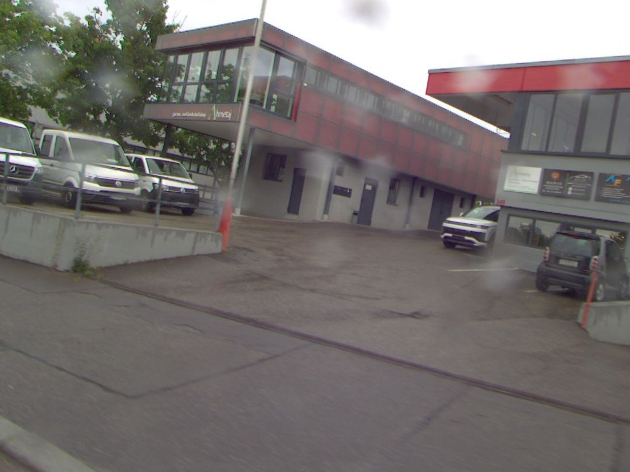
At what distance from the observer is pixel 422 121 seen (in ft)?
89.7

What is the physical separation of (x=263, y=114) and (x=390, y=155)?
749 cm

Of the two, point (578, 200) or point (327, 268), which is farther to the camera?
point (578, 200)

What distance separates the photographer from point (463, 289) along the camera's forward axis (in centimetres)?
1213

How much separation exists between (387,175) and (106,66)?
16103 mm

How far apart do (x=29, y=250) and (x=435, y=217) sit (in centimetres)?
2396

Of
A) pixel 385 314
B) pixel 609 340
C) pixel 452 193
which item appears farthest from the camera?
pixel 452 193

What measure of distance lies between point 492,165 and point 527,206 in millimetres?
15610

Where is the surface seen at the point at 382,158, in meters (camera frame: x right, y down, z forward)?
(3.16, -3.48, 25.97)

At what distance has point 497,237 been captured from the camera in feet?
60.2

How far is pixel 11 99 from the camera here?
71.7 ft

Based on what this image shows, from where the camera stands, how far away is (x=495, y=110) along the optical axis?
2379 cm

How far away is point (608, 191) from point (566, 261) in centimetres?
381

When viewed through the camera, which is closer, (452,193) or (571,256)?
(571,256)

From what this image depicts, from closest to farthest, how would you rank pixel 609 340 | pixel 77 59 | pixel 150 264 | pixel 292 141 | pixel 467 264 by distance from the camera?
1. pixel 150 264
2. pixel 609 340
3. pixel 467 264
4. pixel 292 141
5. pixel 77 59

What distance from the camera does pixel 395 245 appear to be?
770 inches

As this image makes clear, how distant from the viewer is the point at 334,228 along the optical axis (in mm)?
22679

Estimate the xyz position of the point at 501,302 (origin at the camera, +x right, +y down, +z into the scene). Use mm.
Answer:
(3753, 1287, 11115)

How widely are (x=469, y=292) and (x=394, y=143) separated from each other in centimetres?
1555

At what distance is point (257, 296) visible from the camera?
8.32m

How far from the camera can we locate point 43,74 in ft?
71.3

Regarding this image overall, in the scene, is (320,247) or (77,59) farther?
(77,59)

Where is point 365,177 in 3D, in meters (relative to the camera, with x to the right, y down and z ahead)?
(2.41, -2.62, 26.11)
